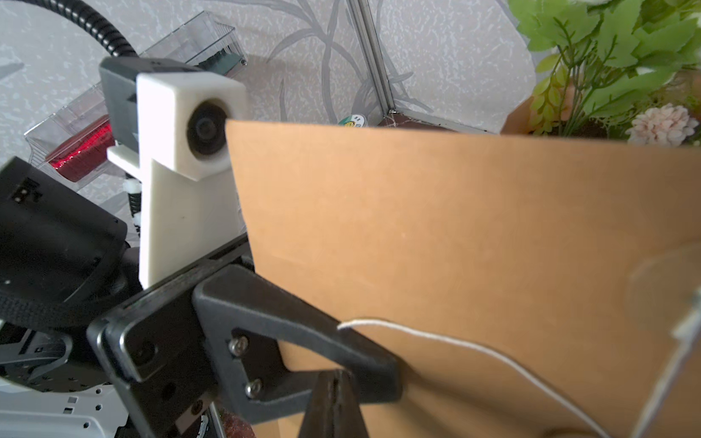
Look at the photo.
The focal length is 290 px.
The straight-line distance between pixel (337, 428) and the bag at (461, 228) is 5.5 cm.
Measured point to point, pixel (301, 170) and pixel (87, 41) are 57.6 cm apart.
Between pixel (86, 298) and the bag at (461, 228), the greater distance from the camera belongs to pixel (86, 298).
